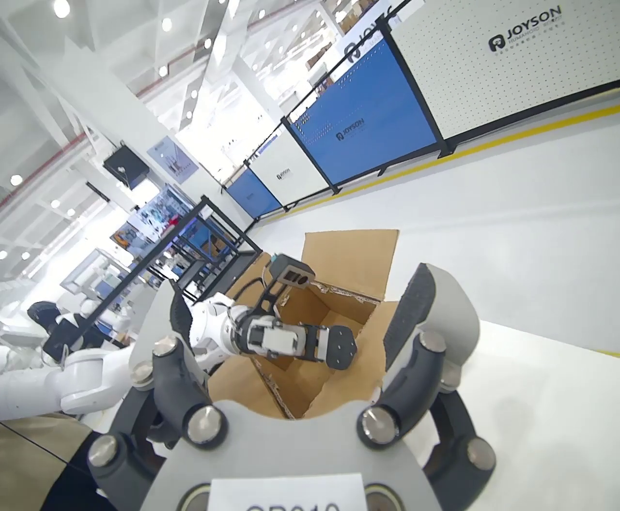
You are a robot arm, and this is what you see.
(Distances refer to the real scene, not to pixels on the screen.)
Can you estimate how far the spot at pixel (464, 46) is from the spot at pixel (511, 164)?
Between the spot at pixel (511, 164) and the spot at pixel (464, 46), the distance is 0.88m.
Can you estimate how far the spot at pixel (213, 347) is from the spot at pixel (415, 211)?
Between the spot at pixel (415, 211) and the spot at pixel (213, 347), the distance is 1.78m.
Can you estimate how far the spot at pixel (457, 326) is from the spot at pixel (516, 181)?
Between the spot at pixel (516, 181) and the spot at pixel (457, 326), the distance is 1.78m.
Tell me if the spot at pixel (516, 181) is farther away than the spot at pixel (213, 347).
Yes.
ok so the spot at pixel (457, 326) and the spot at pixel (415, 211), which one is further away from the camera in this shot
Out of the spot at pixel (457, 326) and the spot at pixel (415, 211), the one further from the camera is the spot at pixel (415, 211).
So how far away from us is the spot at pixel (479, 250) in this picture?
The distance between the lens and the spot at pixel (479, 250) is 1.18m.
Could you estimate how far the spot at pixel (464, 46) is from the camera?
The camera is separated from the spot at pixel (464, 46) by 1.46m.
